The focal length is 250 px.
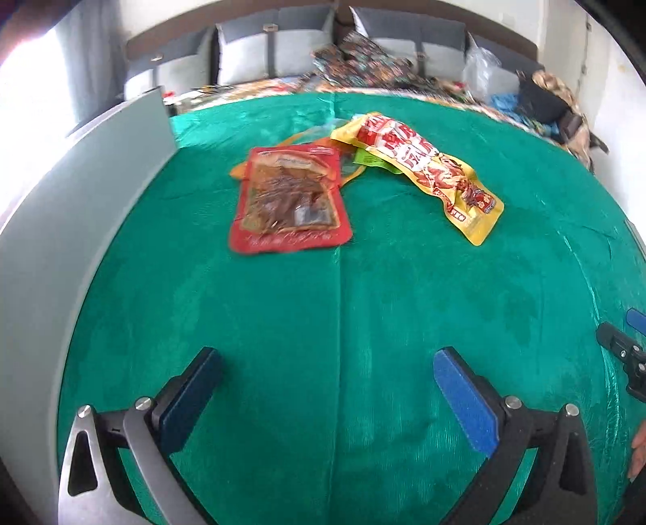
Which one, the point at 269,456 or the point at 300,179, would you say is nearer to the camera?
the point at 269,456

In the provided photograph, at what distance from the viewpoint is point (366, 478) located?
0.258 feet

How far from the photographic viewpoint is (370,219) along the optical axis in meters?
0.165

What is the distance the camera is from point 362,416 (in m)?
0.096

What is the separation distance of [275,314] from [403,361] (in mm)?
68

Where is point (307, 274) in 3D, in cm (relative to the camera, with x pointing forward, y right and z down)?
(14.0, -1.1, -0.1)

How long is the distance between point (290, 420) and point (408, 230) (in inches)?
5.28

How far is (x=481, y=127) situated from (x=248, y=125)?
0.394 metres

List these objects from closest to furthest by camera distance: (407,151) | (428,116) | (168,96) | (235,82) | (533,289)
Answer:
(533,289) → (407,151) → (428,116) → (168,96) → (235,82)

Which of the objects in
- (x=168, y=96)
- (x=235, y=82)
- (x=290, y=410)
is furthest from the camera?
(x=235, y=82)

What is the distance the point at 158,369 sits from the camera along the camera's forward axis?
106 millimetres

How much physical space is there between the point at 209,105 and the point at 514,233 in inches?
36.47

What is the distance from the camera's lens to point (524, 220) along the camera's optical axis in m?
0.172

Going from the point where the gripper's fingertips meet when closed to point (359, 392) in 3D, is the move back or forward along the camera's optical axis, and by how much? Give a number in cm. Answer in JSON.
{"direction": "back", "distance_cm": 2.8}

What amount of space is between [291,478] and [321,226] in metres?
0.140

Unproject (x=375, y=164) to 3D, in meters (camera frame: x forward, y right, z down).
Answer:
(0.191, 0.042, -0.094)

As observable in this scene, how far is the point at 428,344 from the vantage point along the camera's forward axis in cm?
11.4

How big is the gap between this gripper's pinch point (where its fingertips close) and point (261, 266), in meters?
0.058

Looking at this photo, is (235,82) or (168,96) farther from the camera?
(235,82)

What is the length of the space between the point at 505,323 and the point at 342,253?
110mm

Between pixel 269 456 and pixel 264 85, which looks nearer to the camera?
pixel 269 456

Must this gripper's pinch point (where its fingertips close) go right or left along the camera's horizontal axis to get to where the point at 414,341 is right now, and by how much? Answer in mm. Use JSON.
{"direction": "right", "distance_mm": 44}

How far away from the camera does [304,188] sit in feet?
0.549

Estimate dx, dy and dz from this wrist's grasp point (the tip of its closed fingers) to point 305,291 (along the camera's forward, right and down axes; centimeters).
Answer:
(0.3, -1.1, -2.7)

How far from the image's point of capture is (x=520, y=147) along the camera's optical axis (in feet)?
0.966

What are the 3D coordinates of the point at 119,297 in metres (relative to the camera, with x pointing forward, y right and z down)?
(0.131, -0.147, 0.014)

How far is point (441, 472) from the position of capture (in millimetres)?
76
